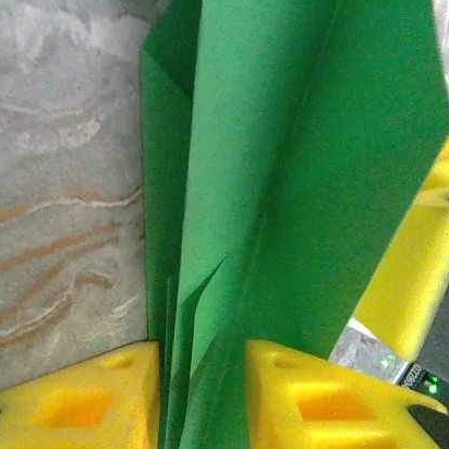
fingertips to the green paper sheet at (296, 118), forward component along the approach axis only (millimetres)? Still 18 mm.
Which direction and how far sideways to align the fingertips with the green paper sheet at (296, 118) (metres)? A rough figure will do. Roughly 0.02 m right.
